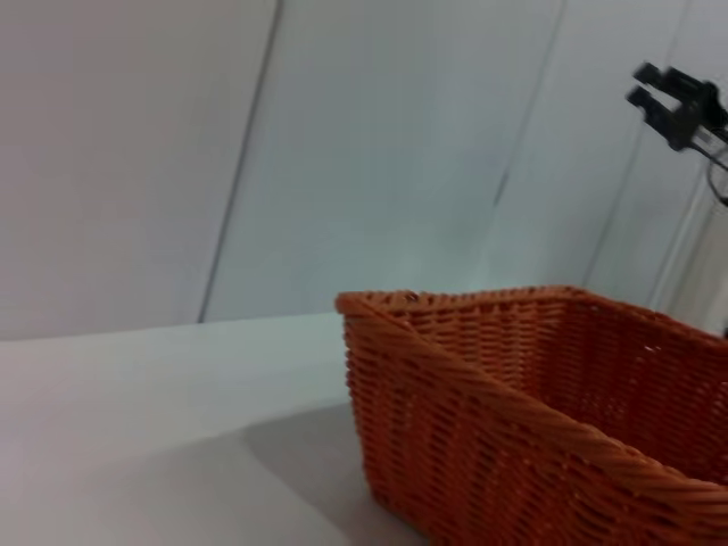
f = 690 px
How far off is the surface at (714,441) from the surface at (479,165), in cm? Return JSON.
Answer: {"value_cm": 37.0}
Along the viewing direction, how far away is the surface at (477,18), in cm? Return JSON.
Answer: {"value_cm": 63.7}
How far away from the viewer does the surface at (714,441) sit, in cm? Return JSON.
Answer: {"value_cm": 48.6}
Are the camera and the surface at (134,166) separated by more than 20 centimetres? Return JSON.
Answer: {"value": true}
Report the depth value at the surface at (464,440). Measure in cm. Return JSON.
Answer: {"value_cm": 31.3}
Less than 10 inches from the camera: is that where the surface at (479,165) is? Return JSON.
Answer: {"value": false}
